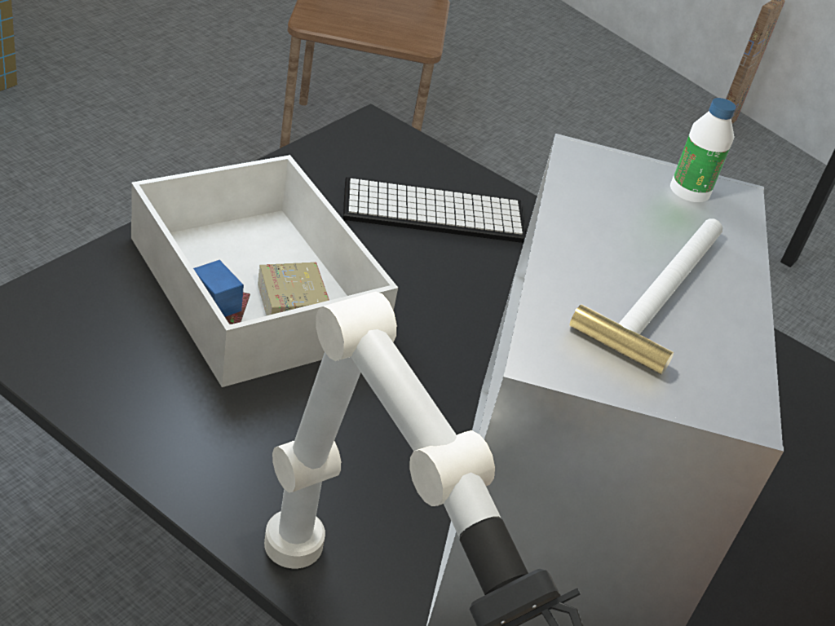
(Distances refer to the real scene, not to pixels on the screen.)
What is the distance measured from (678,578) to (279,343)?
74.9 centimetres

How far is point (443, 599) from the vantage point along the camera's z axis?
4.503 feet

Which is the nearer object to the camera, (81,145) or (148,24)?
(81,145)

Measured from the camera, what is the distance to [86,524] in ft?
7.517

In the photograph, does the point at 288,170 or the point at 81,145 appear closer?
the point at 288,170

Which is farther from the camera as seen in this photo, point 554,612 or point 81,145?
point 81,145

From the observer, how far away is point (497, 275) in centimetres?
208.2

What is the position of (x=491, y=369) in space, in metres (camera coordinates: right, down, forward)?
(0.119, 0.091, 1.793)

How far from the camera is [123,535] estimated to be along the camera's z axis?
7.498 feet

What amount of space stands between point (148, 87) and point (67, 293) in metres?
1.917

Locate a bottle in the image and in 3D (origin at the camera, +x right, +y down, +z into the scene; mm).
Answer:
[704, 152], at (360, -201, 1400)

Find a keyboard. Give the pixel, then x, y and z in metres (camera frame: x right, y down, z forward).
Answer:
[433, 209], at (0.031, -0.201, 2.177)

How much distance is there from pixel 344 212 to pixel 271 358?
461mm

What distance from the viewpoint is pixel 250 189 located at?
2042 mm

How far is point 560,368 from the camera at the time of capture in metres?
1.155

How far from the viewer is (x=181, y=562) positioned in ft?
7.414

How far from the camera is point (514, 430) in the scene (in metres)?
1.173

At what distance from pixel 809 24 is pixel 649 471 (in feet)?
10.279

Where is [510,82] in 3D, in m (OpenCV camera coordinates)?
(0.339, -0.836, 4.050)
